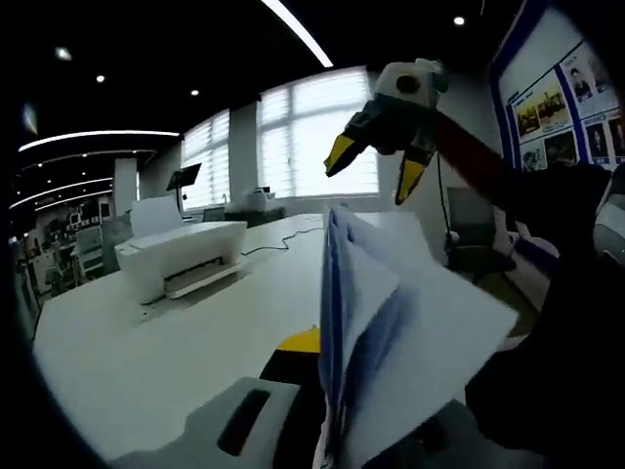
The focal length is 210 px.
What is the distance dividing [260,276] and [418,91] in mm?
565

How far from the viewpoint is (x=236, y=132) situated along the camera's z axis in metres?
2.88

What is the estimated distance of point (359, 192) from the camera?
2448mm

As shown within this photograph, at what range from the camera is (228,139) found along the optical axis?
9.744 feet

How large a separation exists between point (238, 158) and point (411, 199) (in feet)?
8.65

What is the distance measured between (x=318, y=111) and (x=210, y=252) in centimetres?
251.1

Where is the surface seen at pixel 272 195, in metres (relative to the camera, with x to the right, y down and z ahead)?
(-0.705, -0.498, 2.591)

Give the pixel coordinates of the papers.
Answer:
(391,343)

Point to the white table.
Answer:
(145, 362)

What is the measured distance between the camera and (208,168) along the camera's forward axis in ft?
10.80

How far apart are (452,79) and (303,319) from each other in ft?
9.79

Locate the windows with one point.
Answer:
(317, 137)

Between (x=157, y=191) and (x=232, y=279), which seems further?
(x=157, y=191)

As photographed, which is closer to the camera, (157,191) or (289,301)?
(289,301)

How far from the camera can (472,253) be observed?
4.391ft

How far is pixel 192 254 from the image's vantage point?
0.49 m

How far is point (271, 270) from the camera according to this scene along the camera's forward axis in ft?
2.00

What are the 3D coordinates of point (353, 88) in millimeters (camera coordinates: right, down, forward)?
(339, -1899, 2180)

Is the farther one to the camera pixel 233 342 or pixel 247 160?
pixel 247 160

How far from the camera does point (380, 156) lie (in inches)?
89.13
